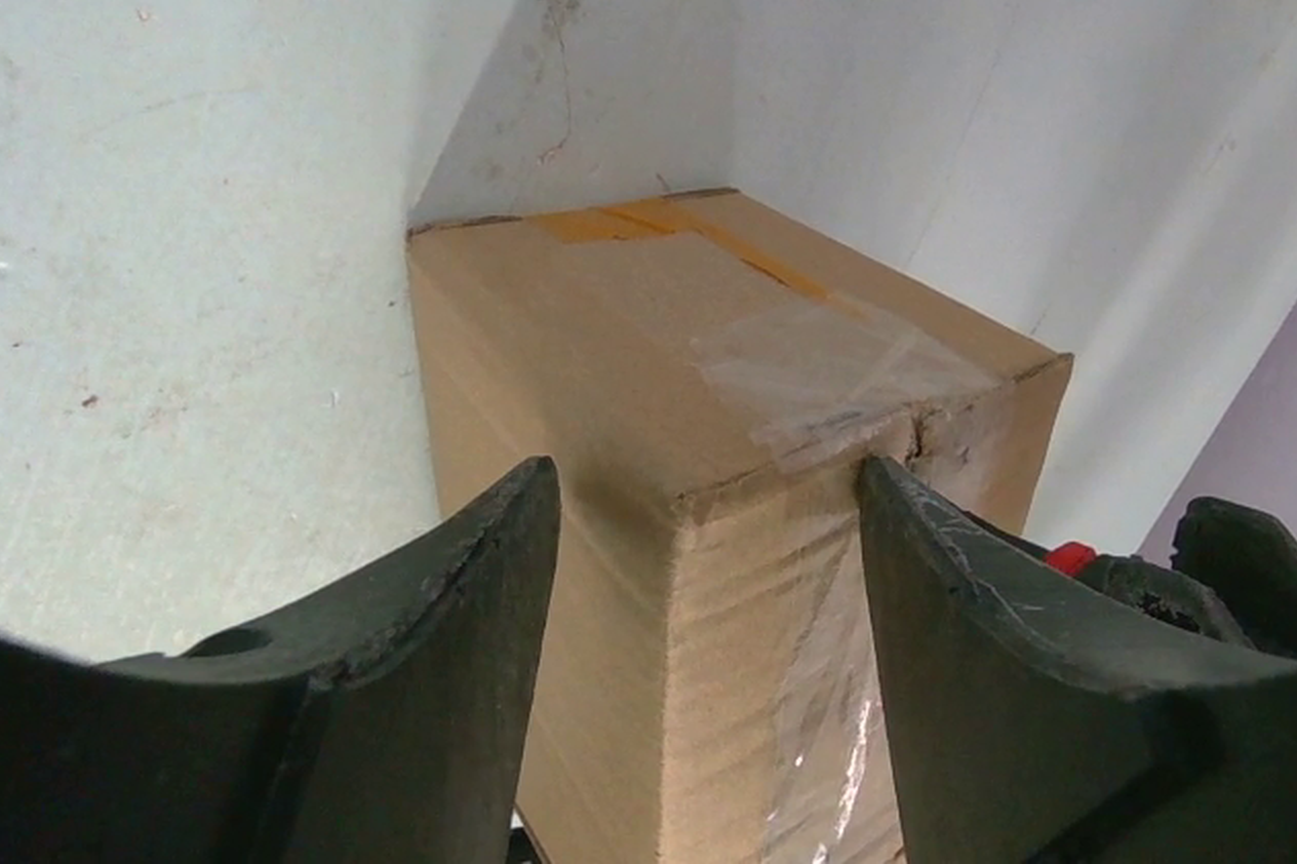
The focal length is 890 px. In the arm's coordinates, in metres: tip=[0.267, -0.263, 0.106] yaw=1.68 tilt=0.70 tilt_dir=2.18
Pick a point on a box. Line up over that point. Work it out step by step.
Box: pixel (667, 341)
Going straight down, the gripper lands at: (706, 478)
Offset right in the image ≈ 0.010 m (measured in the arm's xy plane; from this camera angle, the point appears left of the landing spot)
Offset up in the image ≈ 0.010 m
Image right, in the arm's axes = (cos(yaw), sin(yaw)) = (cos(1.68), sin(1.68)) = (-0.109, 0.994)
Image up, in the arm's axes = (-sin(yaw), cos(yaw)) = (-0.994, -0.109)
Move = offset right × image right + offset up × image up = 0.010 × (-0.109, 0.994) + 0.010 × (-0.994, -0.109) = (-0.011, 0.009) m
New position = tip + move = (0.267, -0.263) + (-0.011, 0.009) = (0.256, -0.254) m
Distance to move = √((-0.011)² + 0.009²) = 0.014 m
Lined up already (within 0.02 m)? 0.014 < 0.02, so yes
